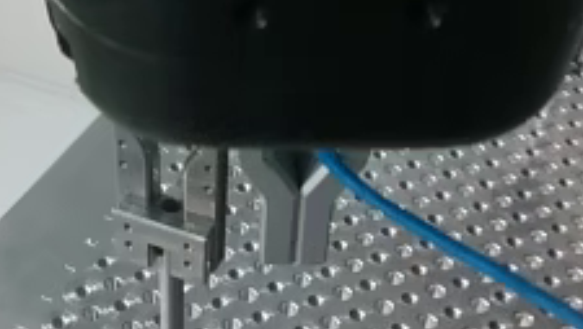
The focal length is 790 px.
The camera is separated from point column 278, row 319 by 356 mm.
Seen from the camera, point column 322, row 299 lies at a depth of 370 mm.
From the lens, point column 128, row 182 is about 218 mm away.
Between point column 218, row 273 and point column 6, row 27, the one that lies farther from the camera is point column 6, row 27.
The vector from point column 6, row 27 to point column 278, row 319 has a length of 1399 mm.
The range from the camera to point column 358, row 299 is 371 mm.
